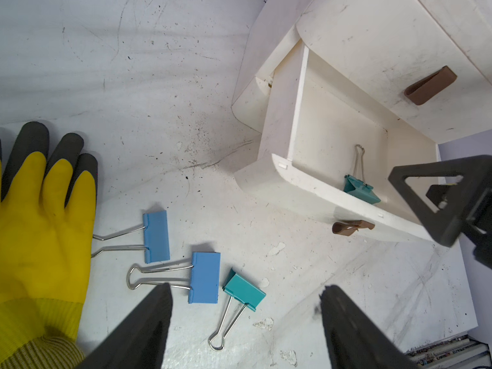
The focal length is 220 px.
The blue folded-metal binder clips at 157,236, left of the hand or right of it? Tell me briefly.
Looks like left.
how far till the fingertips are even with the blue folded-metal binder clips at 157,236
Tell me briefly.
Around 4.9 in forward.
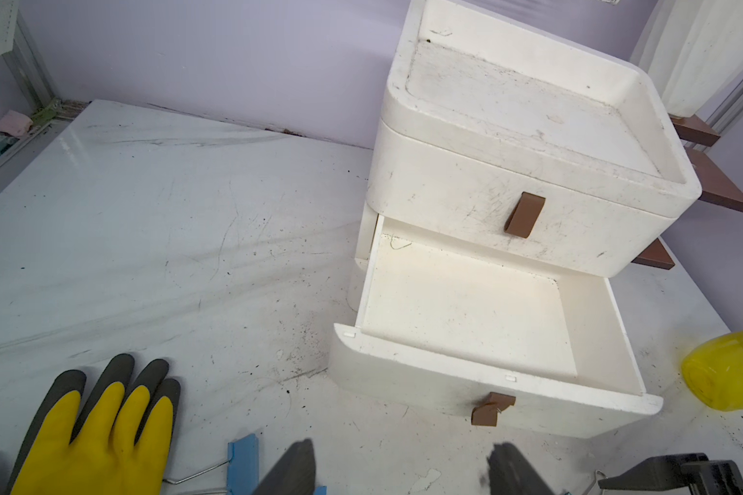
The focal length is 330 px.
The yellow glove at 83,472, left of the hand or right of it? Tell me briefly.
Looks like left.
how far till the fingertips are even with the blue clips at 243,470
Tell me briefly.
Around 4.6 in forward.
